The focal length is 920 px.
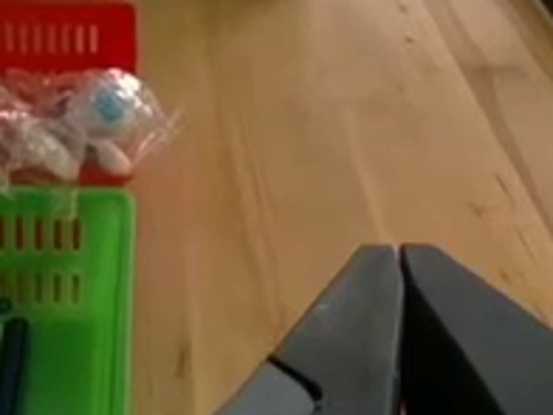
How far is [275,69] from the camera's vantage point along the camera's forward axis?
543mm

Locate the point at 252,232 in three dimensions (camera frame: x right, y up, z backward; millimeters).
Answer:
(-10, -11, -424)

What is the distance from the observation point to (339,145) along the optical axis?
1.592 ft

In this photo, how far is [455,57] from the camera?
1.885 feet

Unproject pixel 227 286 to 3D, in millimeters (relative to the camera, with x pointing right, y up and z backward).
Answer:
(-20, -33, -396)

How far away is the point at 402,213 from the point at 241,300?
10.2 cm

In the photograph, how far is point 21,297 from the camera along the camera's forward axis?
0.36 m

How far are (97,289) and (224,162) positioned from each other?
0.413ft

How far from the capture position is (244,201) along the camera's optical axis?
441 millimetres

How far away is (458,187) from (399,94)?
9.0 cm

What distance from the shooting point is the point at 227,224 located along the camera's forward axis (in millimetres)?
427

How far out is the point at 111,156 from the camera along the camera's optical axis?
1.133 feet

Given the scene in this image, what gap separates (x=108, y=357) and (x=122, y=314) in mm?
19

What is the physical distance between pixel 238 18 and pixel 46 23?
0.16 meters

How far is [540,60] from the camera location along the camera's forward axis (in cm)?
58.2

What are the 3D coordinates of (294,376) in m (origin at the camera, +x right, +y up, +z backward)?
(0.002, -0.013, -0.072)

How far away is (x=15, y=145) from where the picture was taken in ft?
1.13
